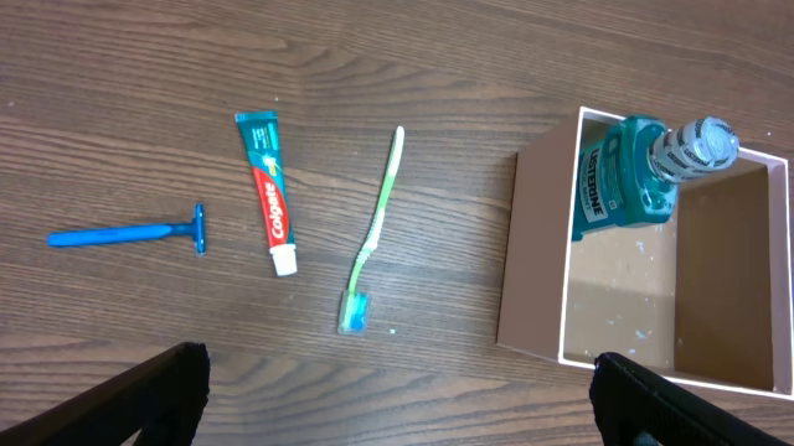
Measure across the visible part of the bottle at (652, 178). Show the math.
Real size ≈ 7.2 cm
Opposite edges: (640, 117), (662, 222)
Size in the image = sqrt((662 - 640)^2 + (222 - 117)^2) = 107 px
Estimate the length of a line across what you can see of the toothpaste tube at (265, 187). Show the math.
Real size ≈ 14.3 cm
Opposite edges: (255, 112), (278, 275)
Size in the image = sqrt((278 - 255)^2 + (275 - 112)^2) = 165 px
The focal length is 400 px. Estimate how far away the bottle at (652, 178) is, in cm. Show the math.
Distance = focal length * real size / size in the image = 400 * 7.2 / 107 = 26.9 cm
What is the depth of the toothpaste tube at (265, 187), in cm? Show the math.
Distance = focal length * real size / size in the image = 400 * 14.3 / 165 = 34.7 cm
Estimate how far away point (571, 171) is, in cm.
29.1
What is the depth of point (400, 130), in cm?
37.2
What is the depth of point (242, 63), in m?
0.36
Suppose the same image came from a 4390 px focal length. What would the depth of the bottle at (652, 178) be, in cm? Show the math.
Distance = focal length * real size / size in the image = 4390 * 7.2 / 107 = 295.4 cm
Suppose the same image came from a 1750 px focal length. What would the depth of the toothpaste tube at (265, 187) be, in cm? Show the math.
Distance = focal length * real size / size in the image = 1750 * 14.3 / 165 = 151.7 cm
